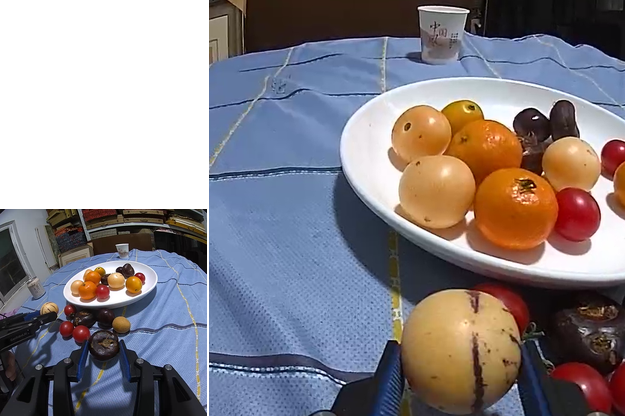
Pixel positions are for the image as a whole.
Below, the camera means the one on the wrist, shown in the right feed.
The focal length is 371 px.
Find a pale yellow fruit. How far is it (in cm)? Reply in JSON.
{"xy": [460, 350], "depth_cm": 10.1}
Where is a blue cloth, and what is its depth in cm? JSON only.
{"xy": [255, 298], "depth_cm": 16.3}
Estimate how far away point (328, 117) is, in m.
0.323
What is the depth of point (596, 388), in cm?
13.2
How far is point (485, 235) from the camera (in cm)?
19.2
